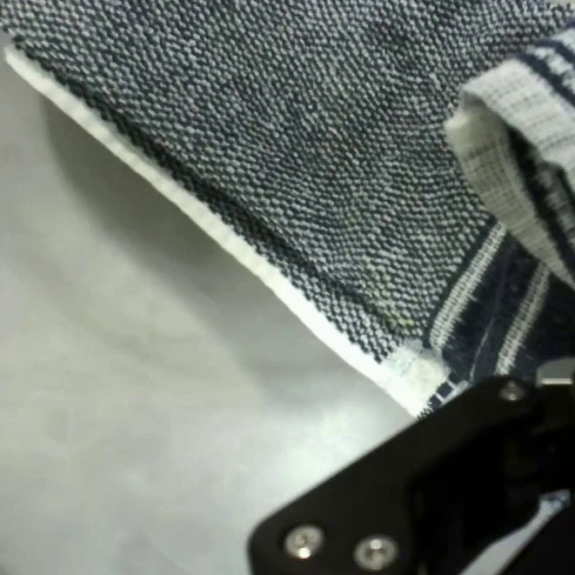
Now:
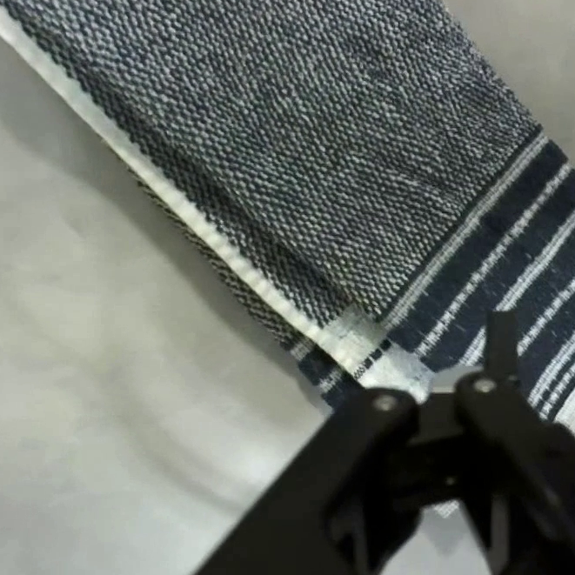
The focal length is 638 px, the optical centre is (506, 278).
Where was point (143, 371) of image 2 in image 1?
[285, 401]
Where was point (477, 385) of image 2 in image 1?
on the gripper
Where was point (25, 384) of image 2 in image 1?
[191, 428]
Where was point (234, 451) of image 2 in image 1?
hidden
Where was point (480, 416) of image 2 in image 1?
on the gripper
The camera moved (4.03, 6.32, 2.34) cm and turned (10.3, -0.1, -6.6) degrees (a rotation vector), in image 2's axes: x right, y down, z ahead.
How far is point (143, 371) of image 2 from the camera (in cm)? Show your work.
Match in image 1: (285, 401)
Lens distortion: small
Without the rotation = (285, 401) rotated by (-10.3, 0.1, 6.6) degrees = (255, 497)
Shift in y = 497 − 371 = 126 px
Pixels from centre = 497 − 278 = 219 px
Depth = (focal length × move down − pixels from centre × move ahead) ÷ shift = (638 × 6.32 − 219 × 2.34) ÷ 126 = (4032.16 − 512.46) ÷ 126 = 3519.7 ÷ 126 = 27.9 cm
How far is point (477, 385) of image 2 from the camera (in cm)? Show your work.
Match in image 1: it moves with the camera, so can't triangulate
Depth ≈ 12.4 cm
